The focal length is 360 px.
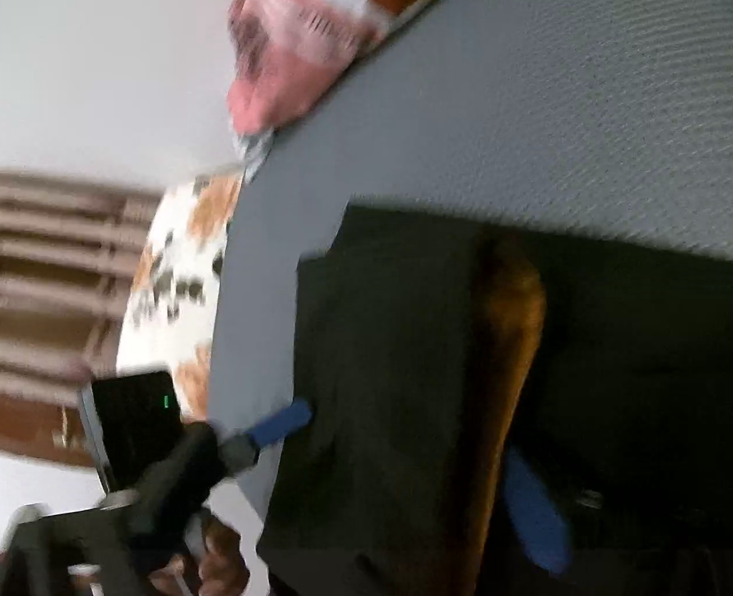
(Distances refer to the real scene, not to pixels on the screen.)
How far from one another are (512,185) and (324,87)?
0.997ft

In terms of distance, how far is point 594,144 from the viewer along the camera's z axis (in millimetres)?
104

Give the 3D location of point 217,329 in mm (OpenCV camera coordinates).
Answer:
(-311, 63, 697)

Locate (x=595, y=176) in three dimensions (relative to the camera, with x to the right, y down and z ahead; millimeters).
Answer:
(82, -45, 103)

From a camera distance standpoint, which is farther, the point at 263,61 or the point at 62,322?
the point at 62,322

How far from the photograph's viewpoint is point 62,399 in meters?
0.762

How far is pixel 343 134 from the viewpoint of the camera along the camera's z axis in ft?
1.005

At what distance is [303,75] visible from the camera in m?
0.319

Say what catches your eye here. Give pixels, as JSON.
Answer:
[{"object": "pants", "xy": [389, 367]}]

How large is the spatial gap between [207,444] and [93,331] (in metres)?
1.033

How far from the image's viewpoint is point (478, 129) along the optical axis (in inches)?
6.28

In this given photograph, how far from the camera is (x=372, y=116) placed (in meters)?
0.263

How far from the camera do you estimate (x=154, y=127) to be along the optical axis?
0.636 m

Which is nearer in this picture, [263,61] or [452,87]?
[452,87]

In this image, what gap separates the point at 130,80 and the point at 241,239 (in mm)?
410

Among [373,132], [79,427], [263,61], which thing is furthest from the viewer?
[79,427]

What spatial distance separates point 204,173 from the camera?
86.3cm

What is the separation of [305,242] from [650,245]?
0.966 ft
